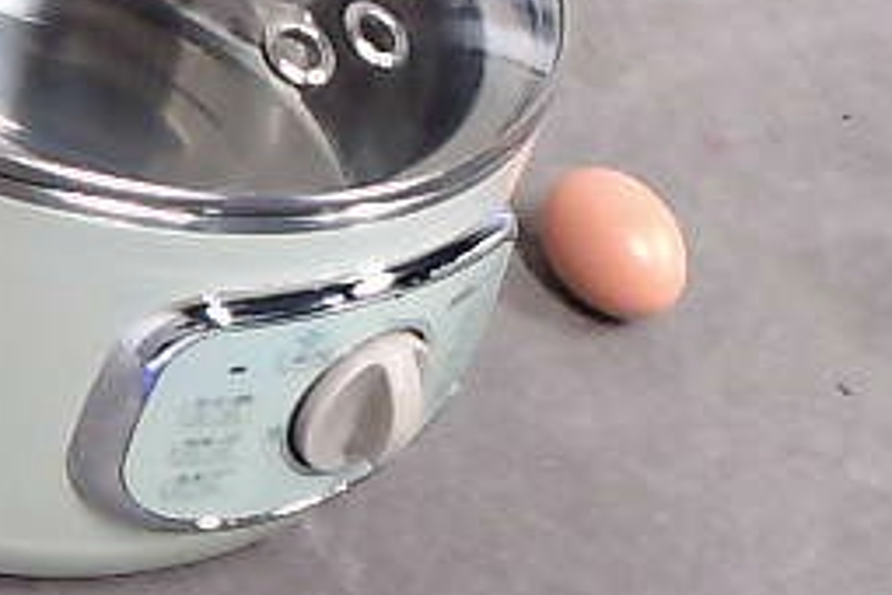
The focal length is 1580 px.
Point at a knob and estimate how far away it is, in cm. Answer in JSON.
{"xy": [362, 411], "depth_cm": 35.5}
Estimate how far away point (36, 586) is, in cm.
40.3
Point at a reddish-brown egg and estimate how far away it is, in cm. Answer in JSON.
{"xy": [613, 239], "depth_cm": 53.6}
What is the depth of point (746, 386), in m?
0.559
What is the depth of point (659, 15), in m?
0.692
